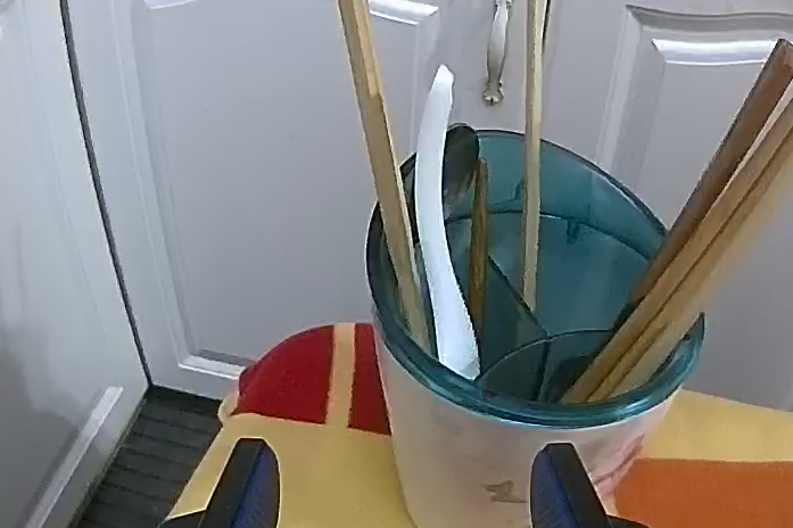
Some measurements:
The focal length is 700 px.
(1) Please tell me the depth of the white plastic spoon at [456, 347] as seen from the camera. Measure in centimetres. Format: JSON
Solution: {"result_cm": 23.9}
